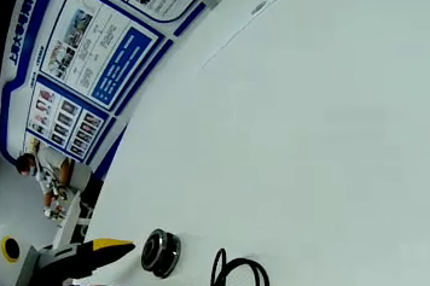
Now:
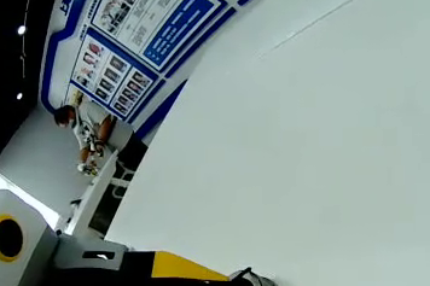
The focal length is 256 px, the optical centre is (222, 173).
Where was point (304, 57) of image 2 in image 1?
[203, 85]
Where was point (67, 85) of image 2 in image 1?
[23, 133]
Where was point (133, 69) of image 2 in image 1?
[84, 111]
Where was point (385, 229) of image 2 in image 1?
[226, 184]
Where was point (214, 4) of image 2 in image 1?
[152, 38]
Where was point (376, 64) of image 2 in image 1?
[239, 82]
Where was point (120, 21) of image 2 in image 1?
[66, 65]
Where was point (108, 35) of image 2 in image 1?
[57, 80]
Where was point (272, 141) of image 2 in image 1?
[178, 152]
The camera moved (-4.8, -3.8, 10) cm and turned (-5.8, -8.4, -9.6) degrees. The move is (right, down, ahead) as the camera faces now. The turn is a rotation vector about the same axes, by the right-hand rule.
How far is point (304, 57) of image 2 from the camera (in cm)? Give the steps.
In image 1: (203, 85)
Lens distortion: too large to triangulate
Depth by eye ~ 28.2 cm
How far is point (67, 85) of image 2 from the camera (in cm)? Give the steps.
In image 1: (23, 133)
Lens distortion: too large to triangulate
Depth by eye ~ 316.1 cm
